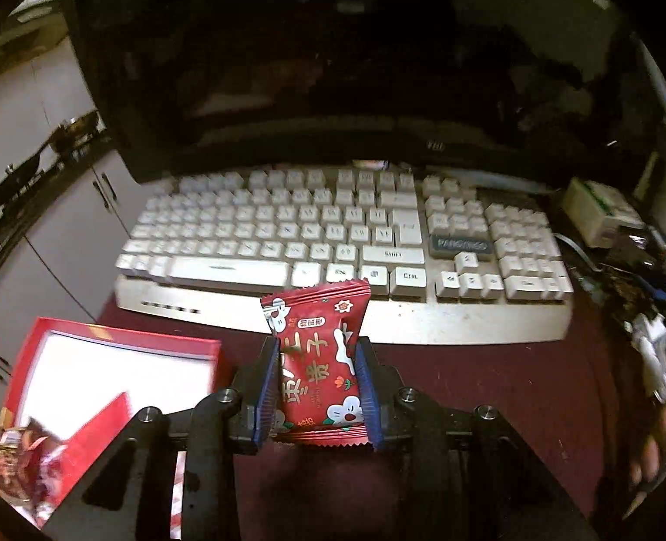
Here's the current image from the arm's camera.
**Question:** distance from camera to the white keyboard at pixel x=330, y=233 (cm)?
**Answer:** Looks like 20.5 cm.

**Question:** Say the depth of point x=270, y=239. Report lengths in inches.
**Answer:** The camera is 8.2 in from point x=270, y=239.

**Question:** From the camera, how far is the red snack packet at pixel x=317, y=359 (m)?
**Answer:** It's 0.107 m away.

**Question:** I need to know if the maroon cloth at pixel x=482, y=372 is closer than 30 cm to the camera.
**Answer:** yes

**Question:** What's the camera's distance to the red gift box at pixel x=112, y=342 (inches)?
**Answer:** Roughly 6.4 in.

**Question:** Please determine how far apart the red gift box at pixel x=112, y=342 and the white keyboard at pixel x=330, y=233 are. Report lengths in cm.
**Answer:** approx 20.6 cm

